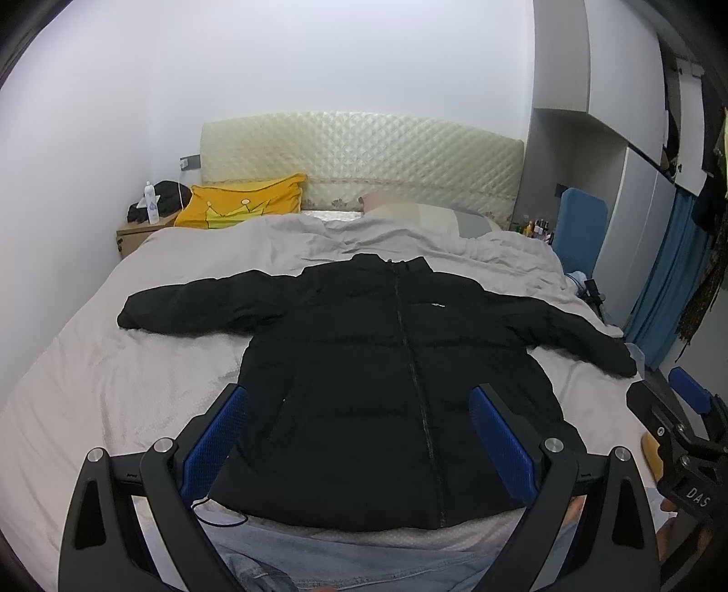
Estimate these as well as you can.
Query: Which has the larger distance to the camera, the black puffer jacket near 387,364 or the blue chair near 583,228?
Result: Given the black puffer jacket near 387,364 and the blue chair near 583,228, the farther one from the lens is the blue chair.
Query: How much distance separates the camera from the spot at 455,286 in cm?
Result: The z-distance from the camera to the spot at 455,286 is 70.7 cm.
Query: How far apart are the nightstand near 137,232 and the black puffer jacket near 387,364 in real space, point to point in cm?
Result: Measured in 3D, the distance from the nightstand near 137,232 to the black puffer jacket near 387,364 is 144.7 cm.
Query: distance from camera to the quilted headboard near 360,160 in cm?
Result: Relative to the camera, the quilted headboard near 360,160 sits at a depth of 126.8 cm.
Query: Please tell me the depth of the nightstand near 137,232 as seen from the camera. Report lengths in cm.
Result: From the lens, the nightstand near 137,232 is about 109.5 cm away.
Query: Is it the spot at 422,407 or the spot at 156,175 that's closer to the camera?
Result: Comparing how far the spot at 422,407 and the spot at 156,175 are from the camera, the nearer is the spot at 422,407.
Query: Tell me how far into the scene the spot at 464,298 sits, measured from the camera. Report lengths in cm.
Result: The depth at the spot at 464,298 is 68.0 cm.
